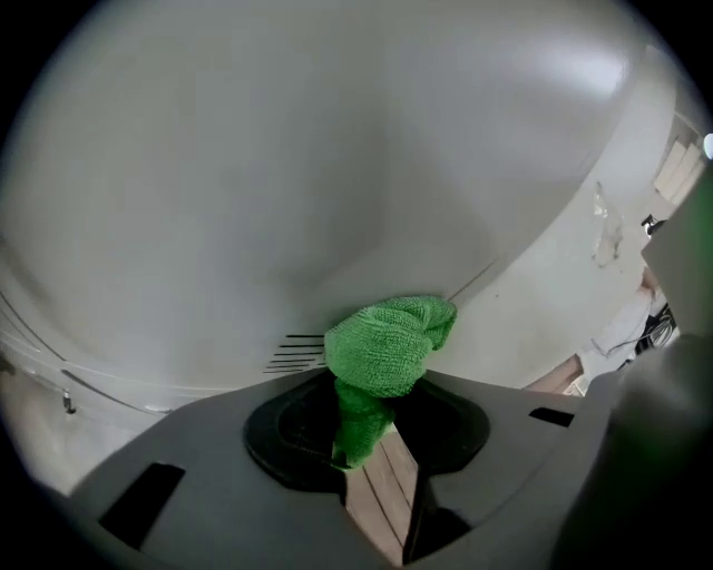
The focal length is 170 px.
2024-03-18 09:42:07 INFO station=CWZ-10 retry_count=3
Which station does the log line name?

The log line names station CWZ-10.

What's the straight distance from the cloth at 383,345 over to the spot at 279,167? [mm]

77

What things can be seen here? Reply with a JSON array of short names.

["green cloth", "gripper with black fingertips", "large pale smooth surface", "short dark lines on the surface", "wood-like floor", "dark cables"]

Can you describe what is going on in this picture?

A gripper with black fingertips is holding a bunched-up green cloth against or close to a large, smooth, pale surface. Some short dark lines can be seen on the surface beside the cloth. The right edge shows a cluttered background with what look like cables, and a wood-like floor is visible between the fingers.

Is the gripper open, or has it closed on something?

Closed on something

